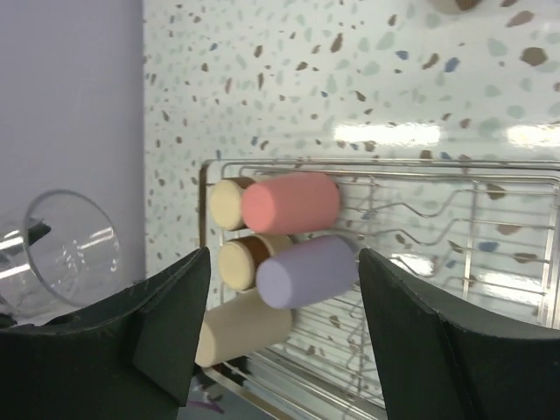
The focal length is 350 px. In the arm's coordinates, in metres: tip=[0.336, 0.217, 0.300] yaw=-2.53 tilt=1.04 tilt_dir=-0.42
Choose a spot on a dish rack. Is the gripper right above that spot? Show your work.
Dish rack: pixel (469, 225)
Going straight down, the gripper lands at: (463, 223)
Gap right in the image ≈ 0.005 m
Gap up in the image ≈ -0.001 m
Image right, in the arm's axes = (cos(yaw), sin(yaw)) = (cos(-2.53), sin(-2.53)) = (-0.819, -0.574)
Image up, in the arm's axes = (-sin(yaw), cos(yaw)) = (0.574, -0.819)
Move = gap right × image right + gap up × image up = 0.005 × (-0.819, -0.574) + (-0.001) × (0.574, -0.819) = (-0.005, -0.002) m
Goal = tip + move = (0.336, 0.217) + (-0.005, -0.002) = (0.331, 0.215) m
Length of the move = √((-0.005)² + (-0.002)²) = 0.005 m
Lined up (within 0.02 m)? 0.005 < 0.02, so yes
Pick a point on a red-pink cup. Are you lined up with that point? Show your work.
Red-pink cup: pixel (292, 203)
Going straight down, the gripper lands at: (463, 223)
Gap right in the image ≈ -0.139 m
Gap up in the image ≈ 0.022 m
Image right, in the arm's axes = (cos(yaw), sin(yaw)) = (cos(-2.53), sin(-2.53)) = (-0.819, -0.574)
Image up, in the arm's axes = (-sin(yaw), cos(yaw)) = (0.574, -0.819)
Move = gap right × image right + gap up × image up = -0.139 × (-0.819, -0.574) + 0.022 × (0.574, -0.819) = (0.126, 0.062) m
Goal = tip + move = (0.336, 0.217) + (0.126, 0.062) = (0.462, 0.279) m
Length of the move = √(0.126² + 0.062²) = 0.140 m
Lined up (within 0.02 m)? 0.140 ≥ 0.02, so no
